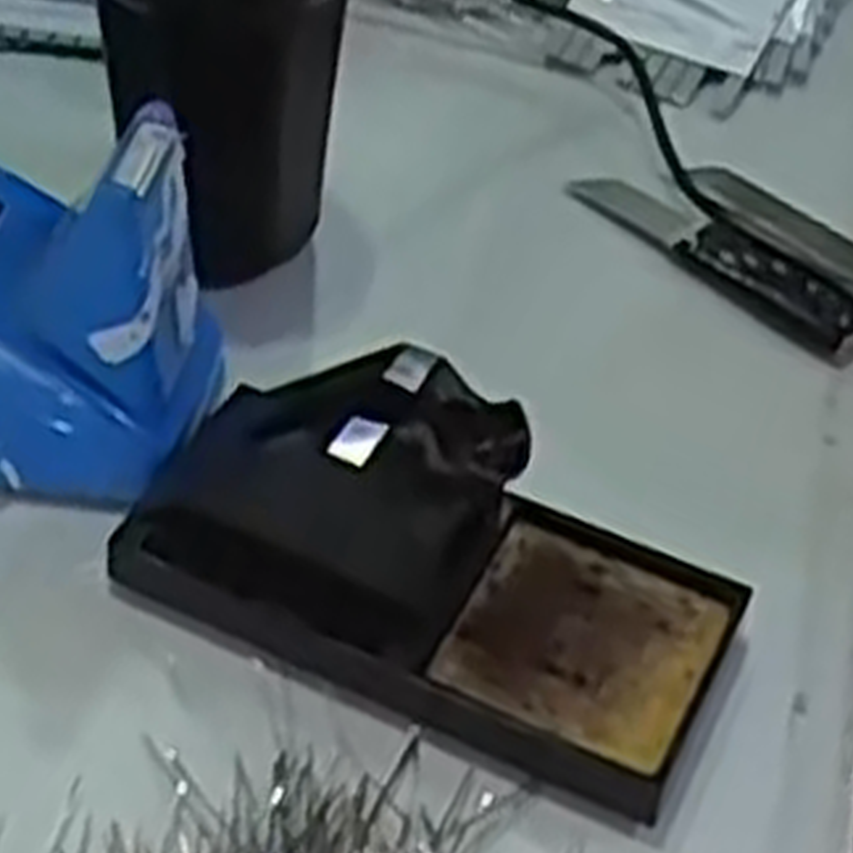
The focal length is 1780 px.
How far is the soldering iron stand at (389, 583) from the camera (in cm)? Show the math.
Edges: (178, 449), (712, 688)
True size ≈ 15.4 cm
Apparent size = sqrt((712 - 178)^2 + (688 - 449)^2) = 585 px
Depth = focal length * true size / apparent size = 1780 * 15.4 / 585 = 46.9 cm
